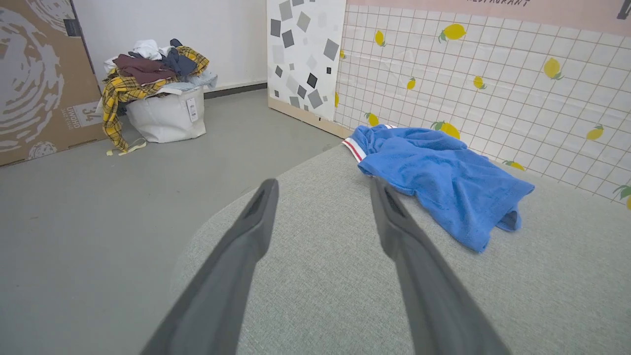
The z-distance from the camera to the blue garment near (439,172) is 0.320 m.
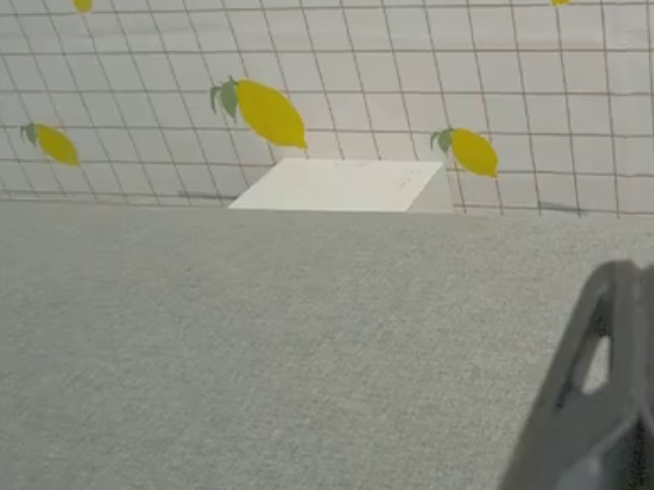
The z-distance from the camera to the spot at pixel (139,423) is 0.359 m.
